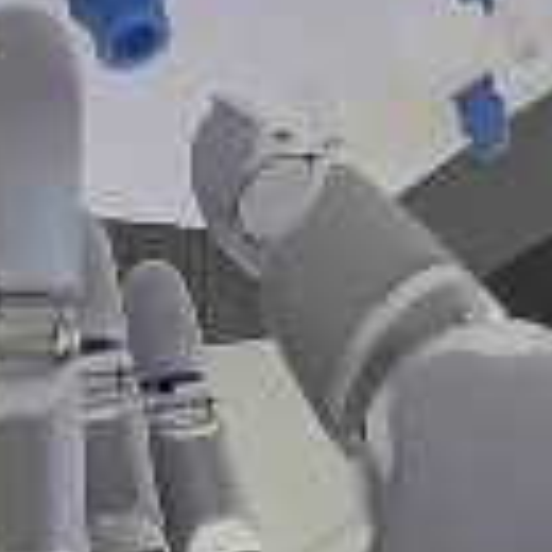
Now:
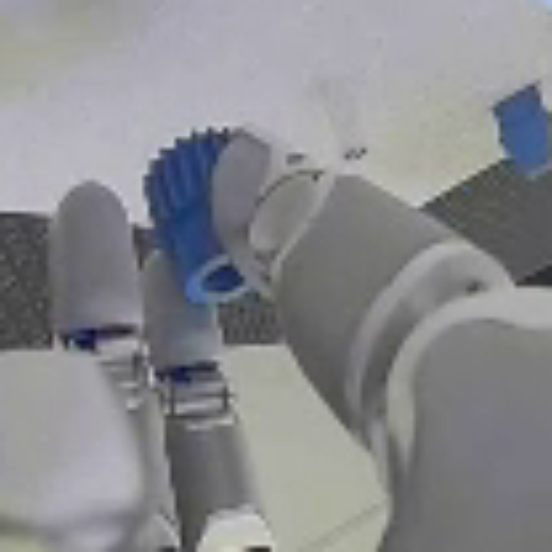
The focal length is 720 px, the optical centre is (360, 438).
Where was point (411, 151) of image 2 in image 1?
[384, 142]
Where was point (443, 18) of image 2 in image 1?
[397, 24]
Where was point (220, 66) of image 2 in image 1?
[214, 77]
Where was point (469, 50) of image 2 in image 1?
[424, 50]
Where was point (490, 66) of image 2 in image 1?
[445, 63]
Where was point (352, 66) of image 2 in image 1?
[324, 70]
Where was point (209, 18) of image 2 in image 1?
[205, 39]
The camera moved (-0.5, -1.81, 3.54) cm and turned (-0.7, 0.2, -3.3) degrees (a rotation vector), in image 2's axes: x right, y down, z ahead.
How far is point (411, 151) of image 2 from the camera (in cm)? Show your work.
Same point in image 1: (384, 142)
Lens distortion: too large to triangulate
Estimated depth ≈ 25.6 cm
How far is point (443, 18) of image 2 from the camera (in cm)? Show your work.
Same point in image 1: (397, 24)
Lens distortion: too large to triangulate
Estimated depth ≈ 17.8 cm
